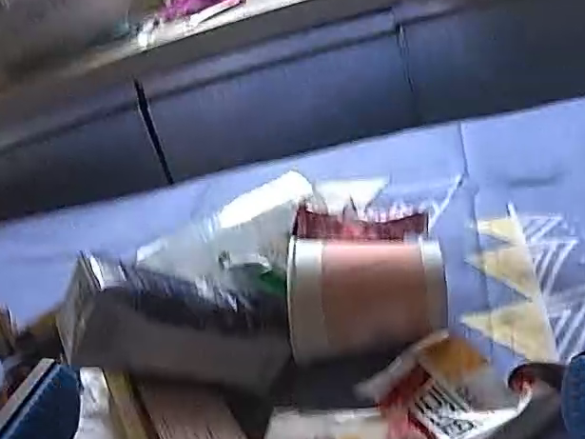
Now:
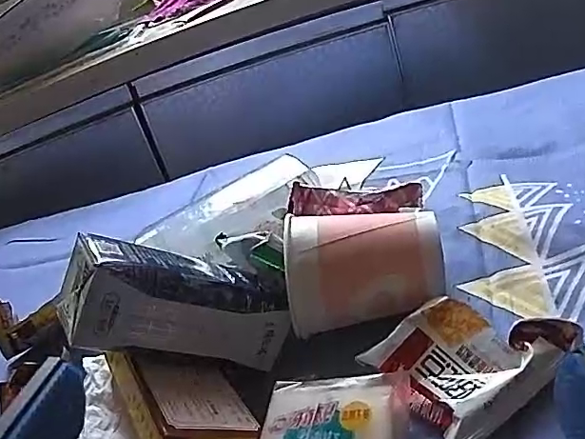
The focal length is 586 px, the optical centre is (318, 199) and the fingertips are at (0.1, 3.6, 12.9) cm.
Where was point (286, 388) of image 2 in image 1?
[284, 416]
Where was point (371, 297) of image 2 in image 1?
[372, 327]
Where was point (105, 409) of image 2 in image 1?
[101, 426]
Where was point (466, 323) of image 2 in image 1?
[466, 360]
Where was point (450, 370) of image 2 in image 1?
[448, 408]
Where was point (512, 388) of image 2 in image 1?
[509, 429]
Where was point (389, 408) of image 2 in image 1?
out of view
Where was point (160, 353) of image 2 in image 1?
[158, 375]
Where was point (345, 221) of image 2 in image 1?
[350, 248]
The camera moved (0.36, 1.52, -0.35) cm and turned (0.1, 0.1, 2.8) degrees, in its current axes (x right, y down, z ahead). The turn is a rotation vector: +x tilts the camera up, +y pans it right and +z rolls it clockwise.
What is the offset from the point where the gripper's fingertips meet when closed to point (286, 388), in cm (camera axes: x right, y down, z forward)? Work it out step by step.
Match in image 1: (284, 416)
Lens distortion: too large to triangulate
Depth ≈ 26.6 cm
Right of the camera ≈ -1.5 cm
Down from the camera ≈ 8.9 cm
Offset = (right, down, depth) − fingertips = (-1.5, 8.9, 26.6) − (0.1, 3.6, 12.9) = (-1.6, 5.3, 13.7) cm
Would closing now pinch that exact spot? no
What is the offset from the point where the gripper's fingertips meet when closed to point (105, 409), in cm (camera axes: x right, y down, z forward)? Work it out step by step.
Match in image 1: (101, 426)
Lens distortion: too large to triangulate
Depth ≈ 29.0 cm
Right of the camera ≈ -11.6 cm
Down from the camera ≈ 11.5 cm
Offset = (right, down, depth) − fingertips = (-11.6, 11.5, 29.0) − (0.1, 3.6, 12.9) = (-11.7, 7.9, 16.1) cm
Would closing now pinch that exact spot? no
